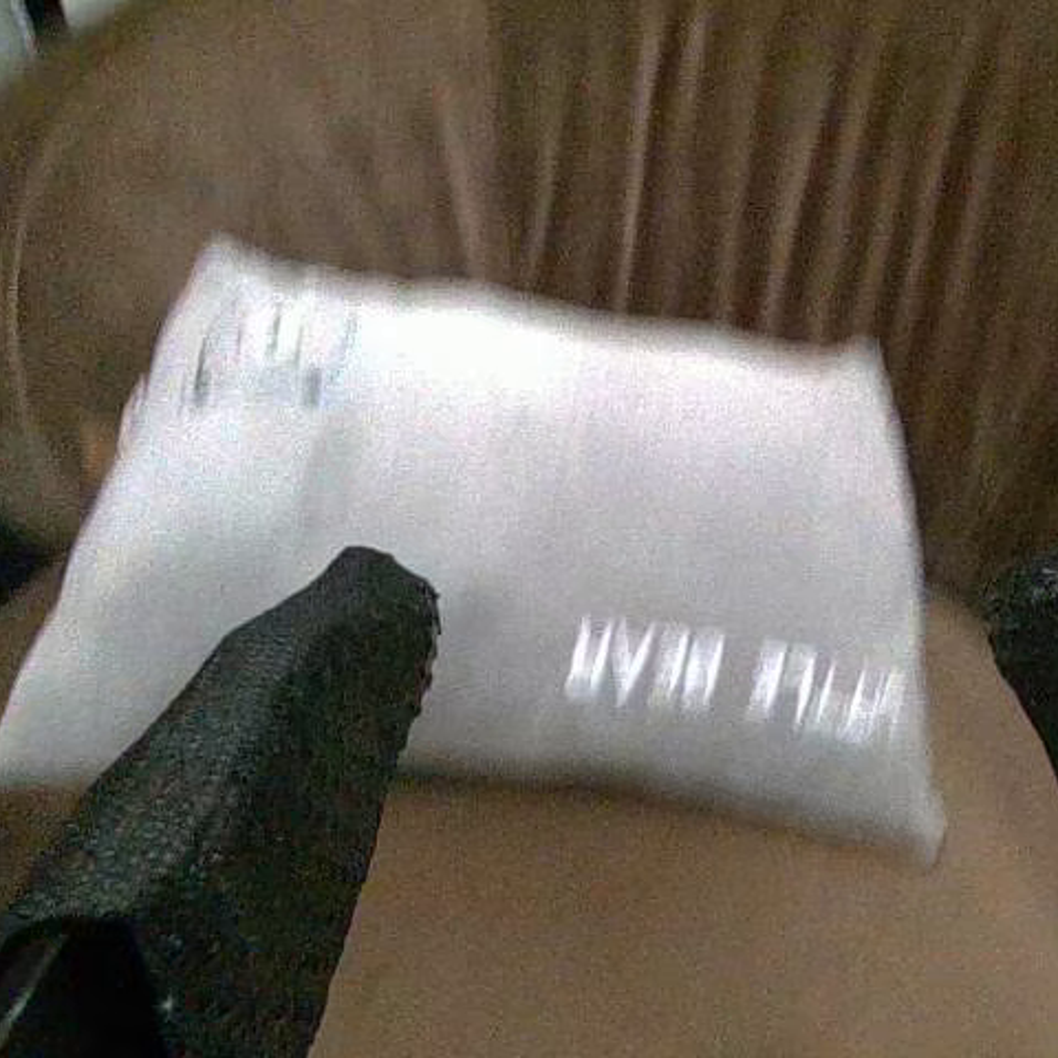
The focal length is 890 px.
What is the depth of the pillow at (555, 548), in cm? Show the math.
Physical span ≈ 37.5 cm
Edge pixels: (94, 511), (920, 579)
Span in the image = √((920 - 94)² + (579 - 511)²) = 829 px
Depth = focal length × physical span / span in the image = 890 × 37.5 / 829 = 40.3 cm
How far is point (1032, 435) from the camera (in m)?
0.508
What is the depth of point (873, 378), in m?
0.497
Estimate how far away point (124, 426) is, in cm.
48.8
